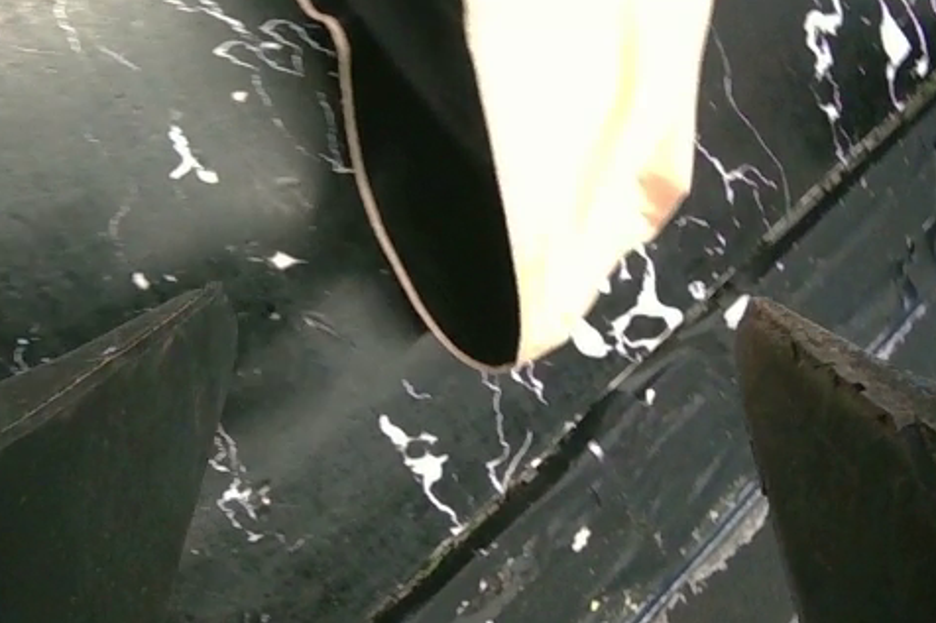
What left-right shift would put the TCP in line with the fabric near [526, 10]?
Right: 1.0 cm

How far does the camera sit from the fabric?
17.3 cm

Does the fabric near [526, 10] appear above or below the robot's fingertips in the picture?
Above

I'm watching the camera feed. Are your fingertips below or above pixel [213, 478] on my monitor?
Above

